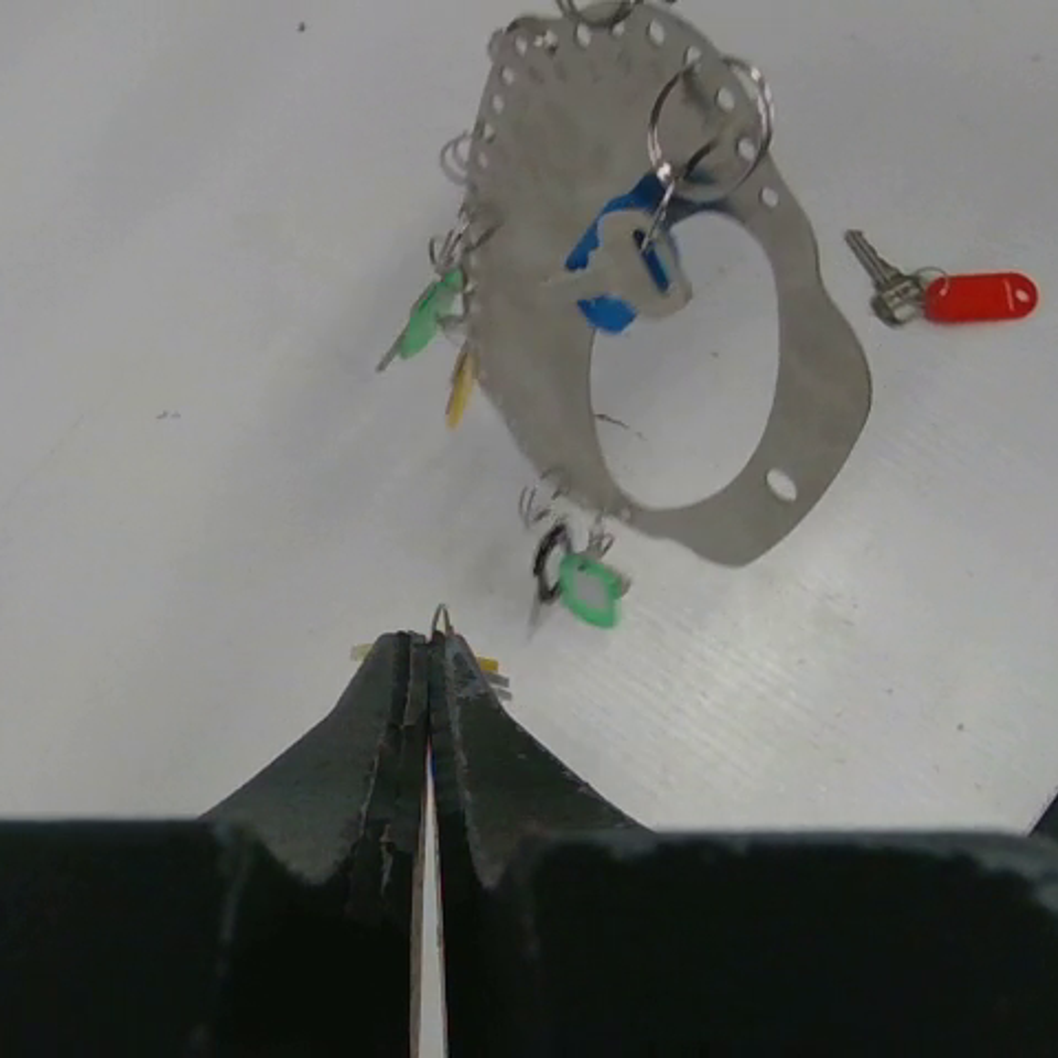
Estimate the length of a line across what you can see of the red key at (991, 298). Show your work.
Real size ~ 4.6 cm
Opposite edges: (924, 298), (1037, 298)
Size in pixels = 1037 - 924 = 113 px
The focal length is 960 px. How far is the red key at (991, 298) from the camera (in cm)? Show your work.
Depth = focal length * real size / size in pixels = 960 * 4.6 / 113 = 39.1 cm
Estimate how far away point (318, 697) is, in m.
0.402
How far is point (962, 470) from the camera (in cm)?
39.0
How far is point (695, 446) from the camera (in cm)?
40.6
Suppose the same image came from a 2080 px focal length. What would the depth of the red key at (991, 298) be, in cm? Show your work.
Depth = focal length * real size / size in pixels = 2080 * 4.6 / 113 = 84.7 cm
